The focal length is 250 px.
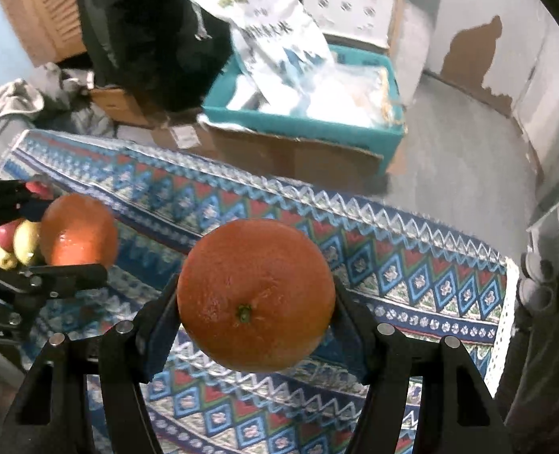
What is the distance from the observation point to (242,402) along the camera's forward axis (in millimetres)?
202

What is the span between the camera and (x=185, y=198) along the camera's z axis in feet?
0.930

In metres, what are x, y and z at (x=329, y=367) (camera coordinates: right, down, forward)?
(0.053, 0.142, 0.217)

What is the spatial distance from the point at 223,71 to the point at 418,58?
2.467ft

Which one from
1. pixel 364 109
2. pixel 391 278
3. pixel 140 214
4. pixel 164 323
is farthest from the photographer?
pixel 364 109

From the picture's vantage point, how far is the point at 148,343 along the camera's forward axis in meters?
0.066

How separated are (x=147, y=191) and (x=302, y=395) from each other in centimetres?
30.5

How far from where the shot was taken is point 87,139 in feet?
1.124

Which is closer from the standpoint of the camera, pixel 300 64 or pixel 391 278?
pixel 391 278

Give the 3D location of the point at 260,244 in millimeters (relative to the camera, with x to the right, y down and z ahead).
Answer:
(-7, 6, 88)

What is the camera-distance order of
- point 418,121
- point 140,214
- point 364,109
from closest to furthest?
point 140,214, point 364,109, point 418,121

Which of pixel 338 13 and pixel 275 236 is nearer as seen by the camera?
pixel 275 236

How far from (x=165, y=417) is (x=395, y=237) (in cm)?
31.6

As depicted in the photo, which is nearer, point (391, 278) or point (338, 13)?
point (391, 278)

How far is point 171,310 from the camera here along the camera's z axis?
0.282ft

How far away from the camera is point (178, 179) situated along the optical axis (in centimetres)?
28.8

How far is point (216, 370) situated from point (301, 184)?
222 millimetres

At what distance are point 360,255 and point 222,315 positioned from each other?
205 millimetres

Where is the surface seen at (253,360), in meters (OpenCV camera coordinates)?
(-0.008, 0.048, 0.078)

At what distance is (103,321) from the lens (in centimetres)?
22.5

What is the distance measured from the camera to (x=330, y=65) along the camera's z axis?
13.46 inches

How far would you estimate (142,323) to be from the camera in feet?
0.237

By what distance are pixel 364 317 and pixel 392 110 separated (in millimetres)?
383
